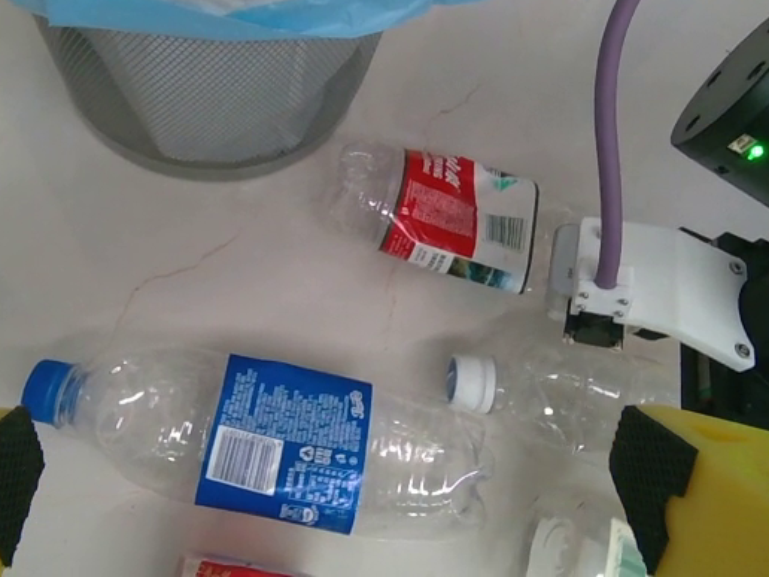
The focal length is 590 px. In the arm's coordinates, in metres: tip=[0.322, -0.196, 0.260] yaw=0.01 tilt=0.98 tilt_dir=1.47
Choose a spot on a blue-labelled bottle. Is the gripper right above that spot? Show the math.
Blue-labelled bottle: at (282, 437)
Where the gripper would land: (256, 513)
Error right in the picture ≈ 0.011 m
Error up in the picture ≈ 0.033 m
Picture right, in the arm's axes = (cos(yaw), sin(yaw)) = (cos(0.01), sin(0.01)) = (1.000, 0.010)
Picture up, in the arm's axes = (-sin(yaw), cos(yaw)) = (-0.010, 1.000)
Move = error right × picture right + error up × picture up = 0.011 × (1.000, 0.010) + 0.033 × (-0.010, 1.000) = (0.011, 0.033) m
New position = tip + move = (0.322, -0.196) + (0.011, 0.033) = (0.333, -0.163) m
Length of the move = √(0.011² + 0.033²) = 0.035 m
Lined up (within 0.02 m)? 0.035 ≥ 0.02, so no
